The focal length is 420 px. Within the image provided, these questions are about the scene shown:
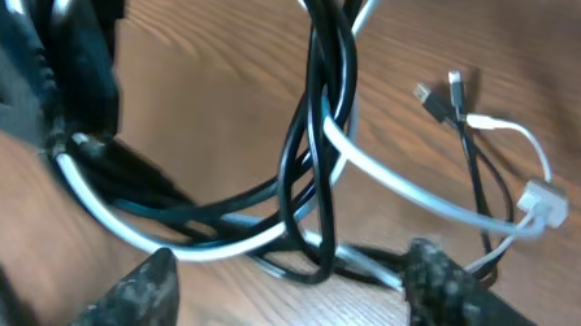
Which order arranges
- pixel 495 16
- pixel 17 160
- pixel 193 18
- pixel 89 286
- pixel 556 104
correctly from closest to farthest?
pixel 556 104 → pixel 495 16 → pixel 89 286 → pixel 193 18 → pixel 17 160

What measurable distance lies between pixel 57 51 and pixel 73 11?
0.42 inches

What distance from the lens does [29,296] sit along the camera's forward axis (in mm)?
537

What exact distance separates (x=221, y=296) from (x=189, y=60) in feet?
0.908

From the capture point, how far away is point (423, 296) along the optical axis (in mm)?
88

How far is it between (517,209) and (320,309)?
165 mm

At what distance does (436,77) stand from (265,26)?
200 mm

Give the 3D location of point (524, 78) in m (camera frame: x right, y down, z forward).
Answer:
(0.174, -0.063, 0.312)

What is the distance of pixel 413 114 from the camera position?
347 mm

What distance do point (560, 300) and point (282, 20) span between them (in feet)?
1.133

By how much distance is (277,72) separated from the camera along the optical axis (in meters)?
0.431

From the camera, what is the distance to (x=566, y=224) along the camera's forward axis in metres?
0.278

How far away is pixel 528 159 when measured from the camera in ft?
0.976

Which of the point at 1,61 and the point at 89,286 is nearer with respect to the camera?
the point at 1,61

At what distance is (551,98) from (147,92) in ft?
1.424

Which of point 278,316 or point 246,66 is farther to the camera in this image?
point 246,66

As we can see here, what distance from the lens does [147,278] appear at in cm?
8.6

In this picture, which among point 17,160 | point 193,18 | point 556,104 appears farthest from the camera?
point 17,160

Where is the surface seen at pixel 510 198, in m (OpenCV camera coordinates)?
(0.152, 0.024, 0.297)

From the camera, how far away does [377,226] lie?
1.109 ft

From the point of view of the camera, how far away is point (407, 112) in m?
0.350

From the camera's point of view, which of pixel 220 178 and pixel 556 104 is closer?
pixel 556 104

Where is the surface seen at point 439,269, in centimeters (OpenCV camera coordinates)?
(3.1, 2.2, 8.8)
